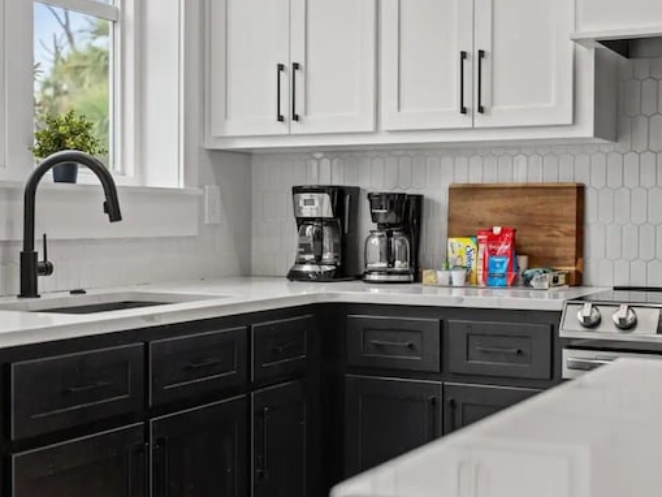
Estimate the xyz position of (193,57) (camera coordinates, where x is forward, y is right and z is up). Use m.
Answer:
(4.11, -0.50, 0.69)

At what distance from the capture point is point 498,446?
929 millimetres

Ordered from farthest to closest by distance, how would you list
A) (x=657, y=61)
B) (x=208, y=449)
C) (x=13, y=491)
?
1. (x=657, y=61)
2. (x=208, y=449)
3. (x=13, y=491)

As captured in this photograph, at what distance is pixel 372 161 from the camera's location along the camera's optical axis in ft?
14.0

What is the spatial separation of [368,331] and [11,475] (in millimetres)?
1417

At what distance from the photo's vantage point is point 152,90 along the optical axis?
13.5 feet

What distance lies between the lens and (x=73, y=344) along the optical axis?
2593 millimetres

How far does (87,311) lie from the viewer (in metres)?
3.44

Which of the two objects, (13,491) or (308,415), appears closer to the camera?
(13,491)

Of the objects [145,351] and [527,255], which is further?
[527,255]

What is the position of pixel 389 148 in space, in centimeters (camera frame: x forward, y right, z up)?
(419, 22, 37)

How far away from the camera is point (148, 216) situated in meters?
3.88

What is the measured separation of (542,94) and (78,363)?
176 centimetres

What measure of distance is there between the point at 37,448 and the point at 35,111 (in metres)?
1.50

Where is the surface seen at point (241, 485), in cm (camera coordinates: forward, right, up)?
(324, -26, -68)

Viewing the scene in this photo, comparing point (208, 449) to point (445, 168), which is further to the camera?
point (445, 168)

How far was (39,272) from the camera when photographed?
10.7 feet

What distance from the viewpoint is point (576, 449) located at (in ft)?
3.05

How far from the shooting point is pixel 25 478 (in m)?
2.45

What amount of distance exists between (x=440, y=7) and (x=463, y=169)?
2.06ft

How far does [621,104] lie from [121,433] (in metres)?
2.06

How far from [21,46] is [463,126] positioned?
142cm

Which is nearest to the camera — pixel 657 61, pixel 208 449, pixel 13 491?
pixel 13 491
